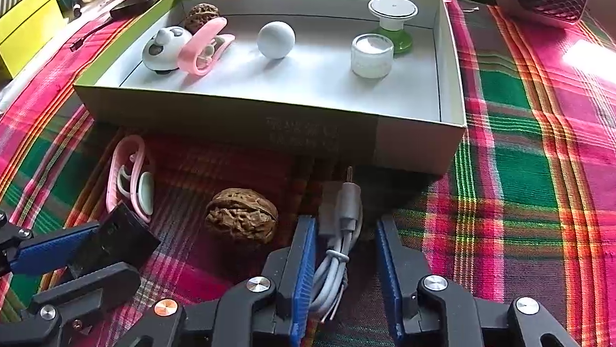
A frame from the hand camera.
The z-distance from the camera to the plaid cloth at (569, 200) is 13.6 cm.
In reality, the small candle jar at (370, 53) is 2.7 cm wide.
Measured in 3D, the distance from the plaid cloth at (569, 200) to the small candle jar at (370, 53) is 14.7 cm.
